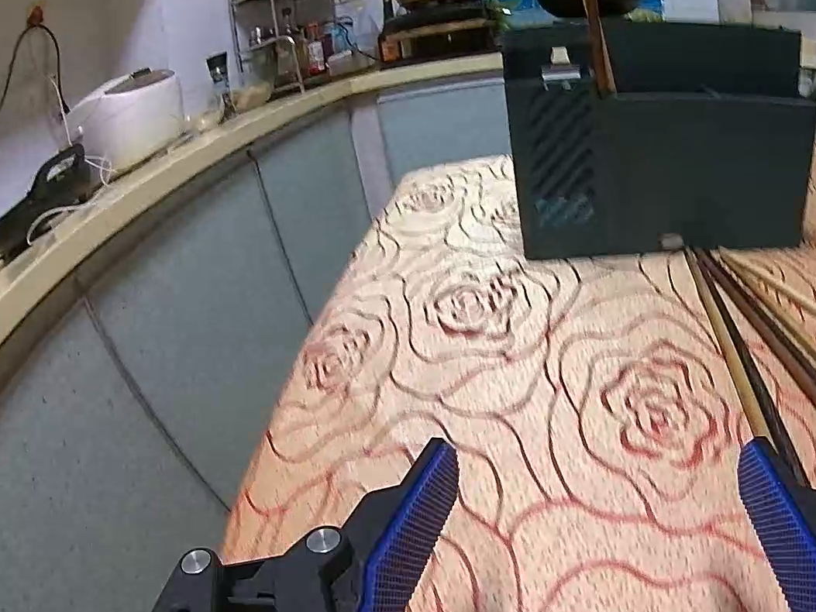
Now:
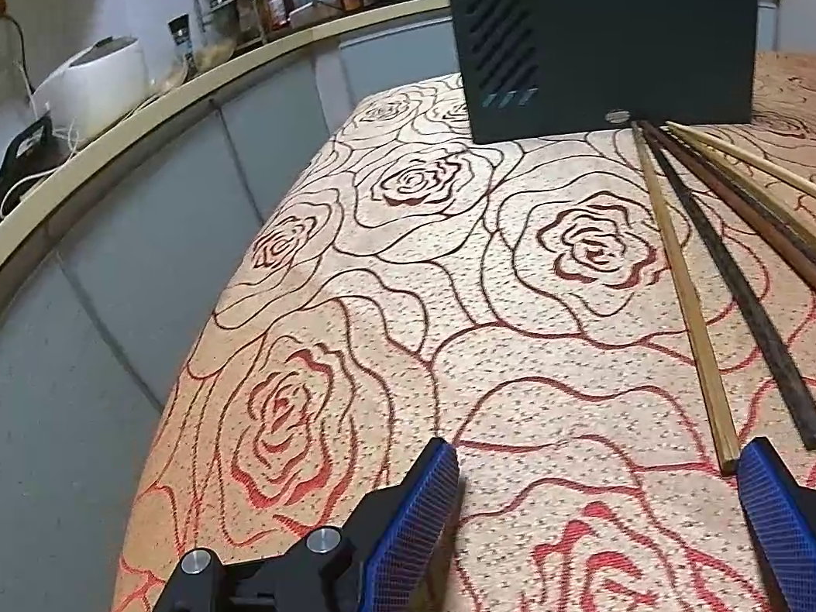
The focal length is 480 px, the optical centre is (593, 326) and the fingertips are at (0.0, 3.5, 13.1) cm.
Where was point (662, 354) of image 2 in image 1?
[723, 541]
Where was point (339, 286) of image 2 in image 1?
[404, 433]
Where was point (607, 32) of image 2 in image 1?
[668, 158]
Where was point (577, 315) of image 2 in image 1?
[645, 496]
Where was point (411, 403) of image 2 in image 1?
[494, 580]
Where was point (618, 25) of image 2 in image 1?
[680, 151]
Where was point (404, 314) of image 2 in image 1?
[476, 480]
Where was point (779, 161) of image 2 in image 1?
out of view
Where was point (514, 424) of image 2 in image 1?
[592, 607]
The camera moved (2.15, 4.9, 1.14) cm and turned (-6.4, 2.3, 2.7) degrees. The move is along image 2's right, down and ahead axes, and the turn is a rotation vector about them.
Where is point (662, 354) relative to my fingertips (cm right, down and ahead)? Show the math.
Match in image 1: (723, 541)
Lens distortion: too large to triangulate
Estimated depth ~ 15.7 cm
Right of the camera = (x - centre x) * depth / focal length = (662 - 593) * 15.7 / 480 = 2.3 cm
Down from the camera = (y - centre y) * depth / focal length = (354 - 326) * 15.7 / 480 = 0.9 cm
From the fingertips = (right, down, depth) - fingertips = (2.3, 0.9, 15.7) - (0.0, 3.5, 13.1) = (2.3, -2.6, 2.6) cm
Between the fingers? no
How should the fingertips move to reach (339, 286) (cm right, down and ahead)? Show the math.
Match in image 1: (404, 433)
Lens distortion: too large to triangulate
Estimated depth ~ 19.7 cm
Right of the camera ~ -11.7 cm
Down from the camera ~ -1.8 cm
From the fingertips = (right, down, depth) - fingertips = (-11.7, -1.8, 19.7) - (0.0, 3.5, 13.1) = (-11.7, -5.3, 6.6) cm
Between the fingers? no
